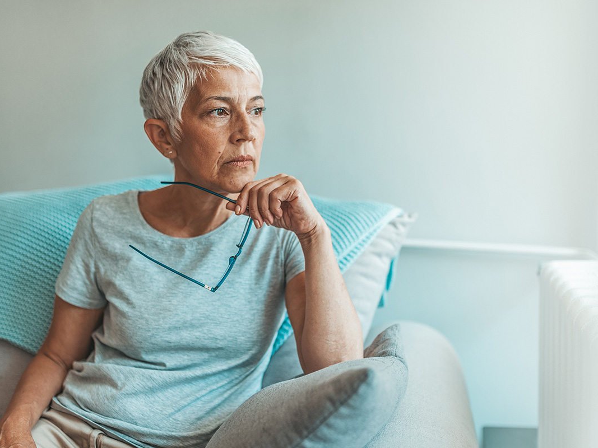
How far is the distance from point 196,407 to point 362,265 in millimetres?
493

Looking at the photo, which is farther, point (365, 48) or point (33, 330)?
point (365, 48)

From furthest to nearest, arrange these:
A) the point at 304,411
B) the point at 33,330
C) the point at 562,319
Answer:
1. the point at 33,330
2. the point at 562,319
3. the point at 304,411

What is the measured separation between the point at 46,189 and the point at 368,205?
108cm

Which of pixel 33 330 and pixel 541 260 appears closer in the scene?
pixel 33 330

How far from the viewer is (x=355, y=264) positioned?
4.00ft

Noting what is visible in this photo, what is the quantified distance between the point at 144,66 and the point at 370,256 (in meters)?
0.94

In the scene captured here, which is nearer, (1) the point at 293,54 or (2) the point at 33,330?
(2) the point at 33,330

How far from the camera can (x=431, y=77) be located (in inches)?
55.6

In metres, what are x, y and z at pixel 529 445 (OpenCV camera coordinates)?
(0.61, 0.59, 1.40)

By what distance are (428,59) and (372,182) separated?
36 cm

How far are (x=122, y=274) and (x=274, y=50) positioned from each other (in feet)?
2.71

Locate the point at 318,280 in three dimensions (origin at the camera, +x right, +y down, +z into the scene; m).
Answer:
(0.03, 0.10, 0.89)

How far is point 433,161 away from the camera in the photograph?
144 centimetres

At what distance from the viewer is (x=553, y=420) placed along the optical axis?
979 mm

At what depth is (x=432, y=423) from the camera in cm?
85

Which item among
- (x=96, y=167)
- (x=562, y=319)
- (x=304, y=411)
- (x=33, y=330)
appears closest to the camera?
(x=304, y=411)

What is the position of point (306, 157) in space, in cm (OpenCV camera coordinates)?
(2, -20, 153)

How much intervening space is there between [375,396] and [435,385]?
46cm

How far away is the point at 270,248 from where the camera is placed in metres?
1.01

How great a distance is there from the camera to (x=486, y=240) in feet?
4.73

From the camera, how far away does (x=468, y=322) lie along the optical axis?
1.49 metres

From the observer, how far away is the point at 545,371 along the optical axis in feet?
3.65
